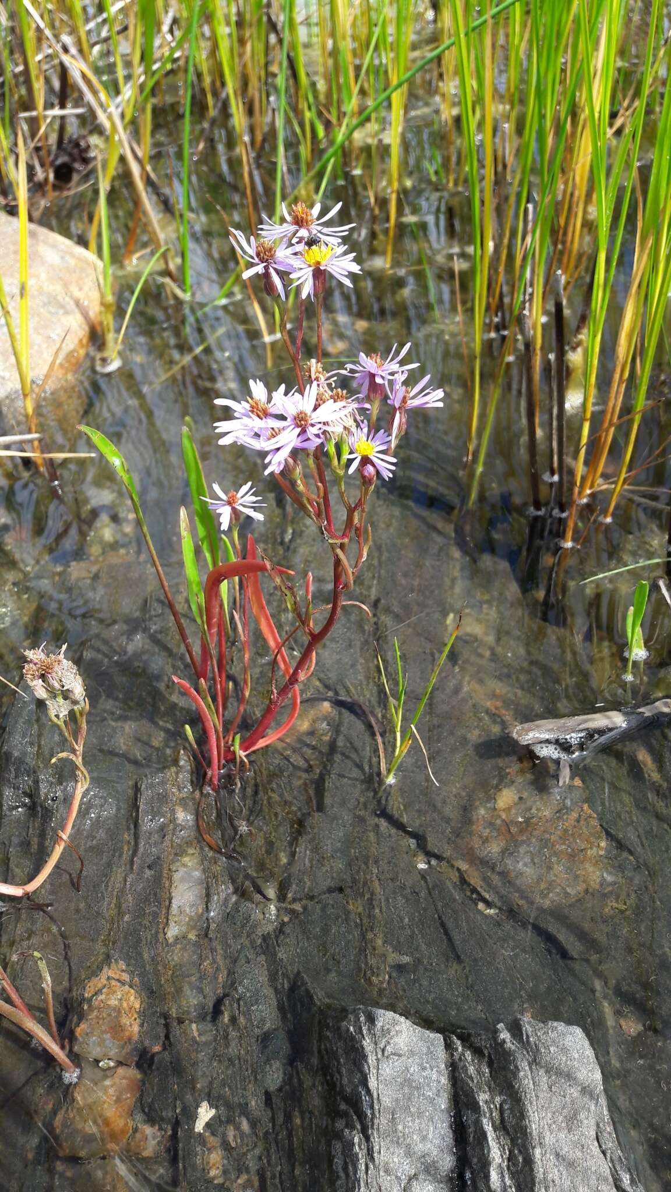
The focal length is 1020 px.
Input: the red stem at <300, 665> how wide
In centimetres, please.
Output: About 0.5 cm, judging by the image.
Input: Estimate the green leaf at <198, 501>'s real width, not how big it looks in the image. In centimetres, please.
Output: Roughly 0.8 cm.
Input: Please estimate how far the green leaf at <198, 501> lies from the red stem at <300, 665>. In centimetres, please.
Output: Around 9.3 cm.
